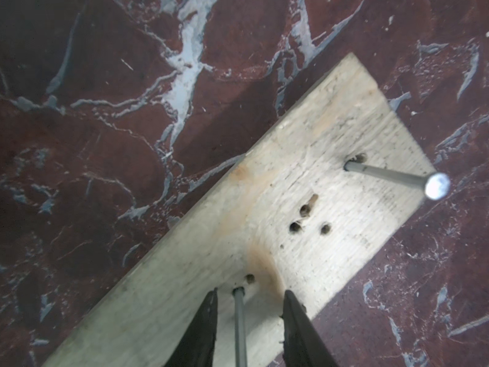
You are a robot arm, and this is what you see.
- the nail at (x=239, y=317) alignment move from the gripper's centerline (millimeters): left: 5 / down: 4
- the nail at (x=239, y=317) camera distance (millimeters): 92
